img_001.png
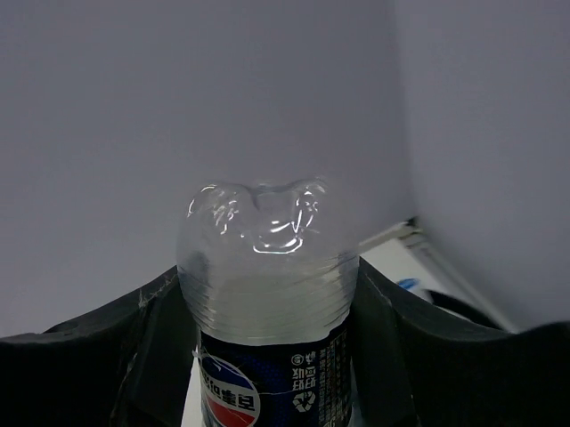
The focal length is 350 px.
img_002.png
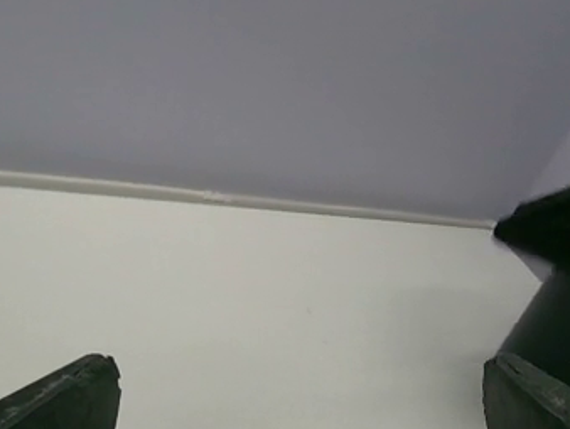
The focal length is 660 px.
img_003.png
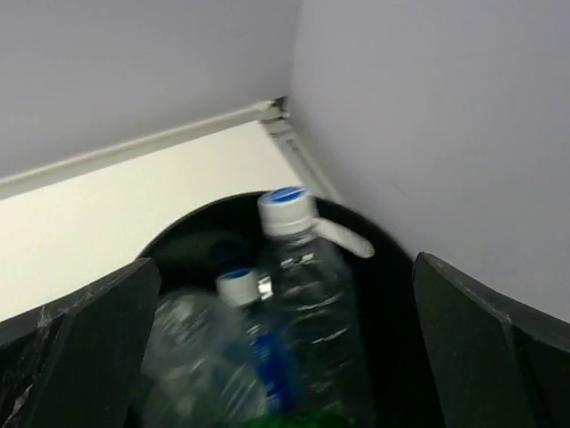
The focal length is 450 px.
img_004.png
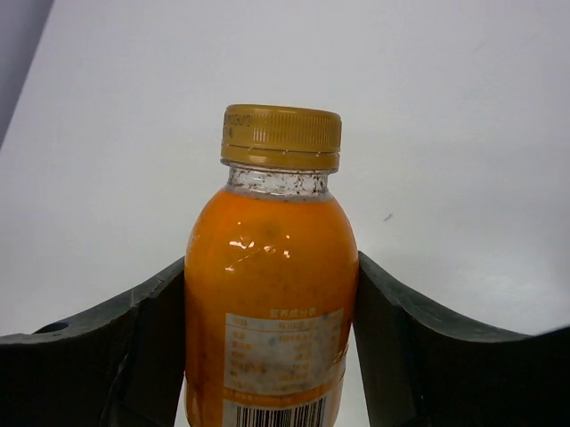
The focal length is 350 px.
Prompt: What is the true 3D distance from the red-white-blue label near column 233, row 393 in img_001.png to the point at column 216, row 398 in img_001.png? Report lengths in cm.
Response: Just about 0.8 cm.

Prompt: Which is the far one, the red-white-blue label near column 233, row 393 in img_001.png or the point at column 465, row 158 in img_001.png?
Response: That would be the point at column 465, row 158 in img_001.png.

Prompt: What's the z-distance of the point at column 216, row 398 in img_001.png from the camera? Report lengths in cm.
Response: Close to 11.2 cm.

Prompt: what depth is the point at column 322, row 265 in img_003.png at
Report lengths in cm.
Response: Maybe 28.2 cm.

